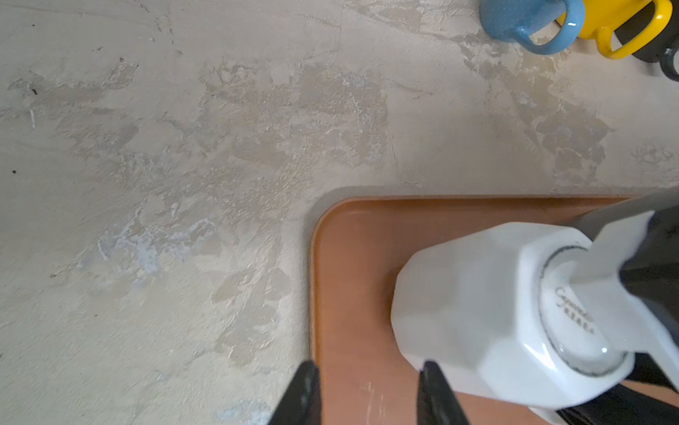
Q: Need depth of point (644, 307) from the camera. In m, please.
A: 0.100
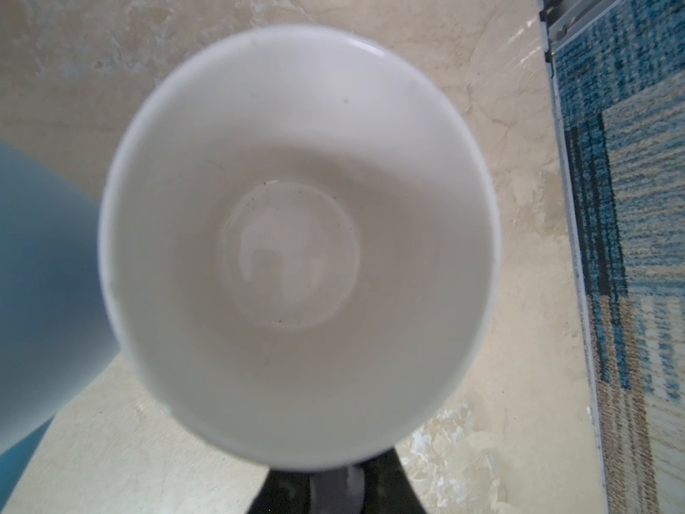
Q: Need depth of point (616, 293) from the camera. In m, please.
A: 0.227
